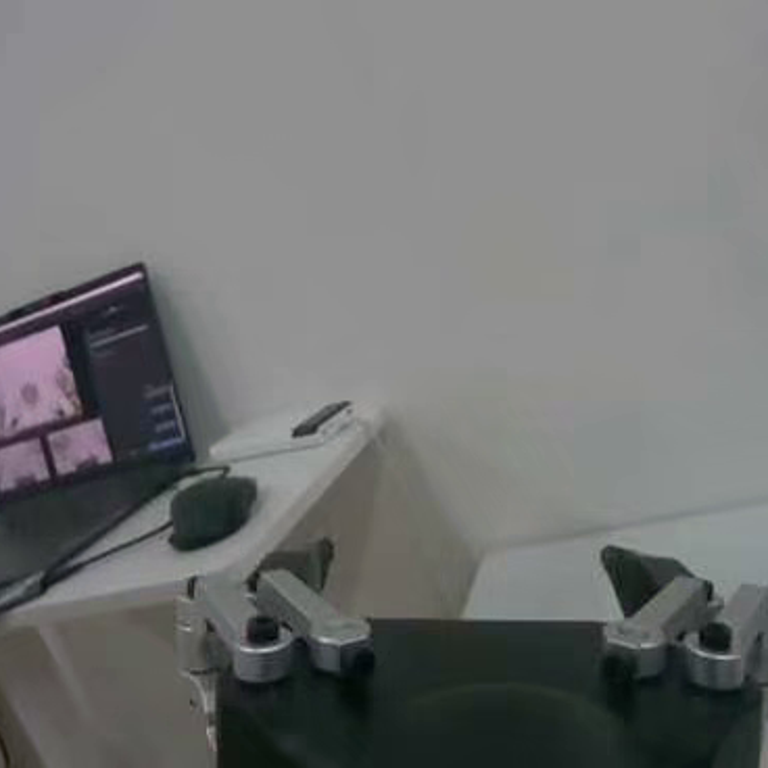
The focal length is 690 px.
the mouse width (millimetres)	65
